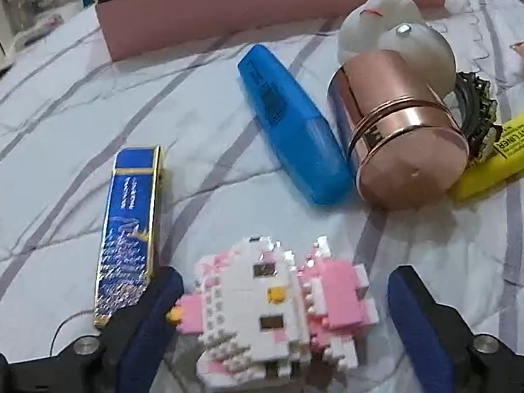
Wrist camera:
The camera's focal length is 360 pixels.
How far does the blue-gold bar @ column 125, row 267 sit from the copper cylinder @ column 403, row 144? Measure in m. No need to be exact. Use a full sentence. The estimated distance from the blue-gold bar @ column 125, row 267 to the copper cylinder @ column 403, row 144 is 0.10 meters.
